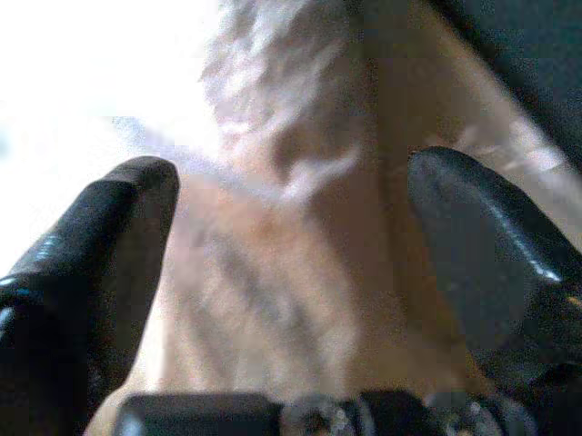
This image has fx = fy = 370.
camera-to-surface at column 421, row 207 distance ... 9.3 cm.
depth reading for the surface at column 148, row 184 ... 7.6 cm.
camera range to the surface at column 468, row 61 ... 27.3 cm.
